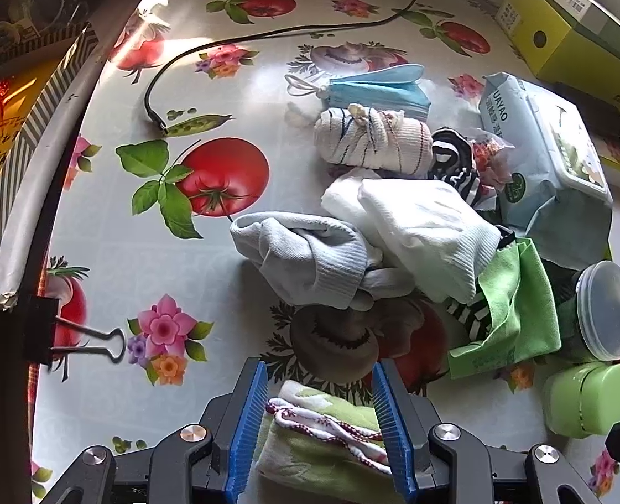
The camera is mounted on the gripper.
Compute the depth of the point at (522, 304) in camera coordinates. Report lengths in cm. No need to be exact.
20 cm

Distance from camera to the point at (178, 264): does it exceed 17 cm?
yes

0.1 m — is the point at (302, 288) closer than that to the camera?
no

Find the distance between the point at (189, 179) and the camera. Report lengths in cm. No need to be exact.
24 cm

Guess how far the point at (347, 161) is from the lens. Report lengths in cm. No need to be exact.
23 cm

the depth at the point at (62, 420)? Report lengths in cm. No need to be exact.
17 cm

